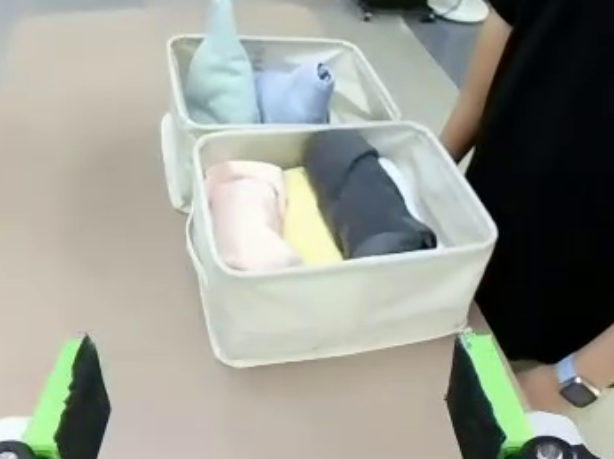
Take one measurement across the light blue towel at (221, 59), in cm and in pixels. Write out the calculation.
Physical span ≈ 7.8 cm
Edge pixels: (190, 64), (247, 56)
Span in pixels = √((247 - 190)² + (64 - 56)²) = 58 px
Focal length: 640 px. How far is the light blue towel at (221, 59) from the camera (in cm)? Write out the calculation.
Depth = focal length · physical span / span in pixels = 640 · 7.8 / 58 = 86.1 cm
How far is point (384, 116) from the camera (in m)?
0.855
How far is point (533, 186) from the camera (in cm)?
65.6
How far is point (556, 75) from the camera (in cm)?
60.8
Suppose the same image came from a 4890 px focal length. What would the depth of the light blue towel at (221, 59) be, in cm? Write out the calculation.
Depth = focal length · physical span / span in pixels = 4890 · 7.8 / 58 = 657.6 cm
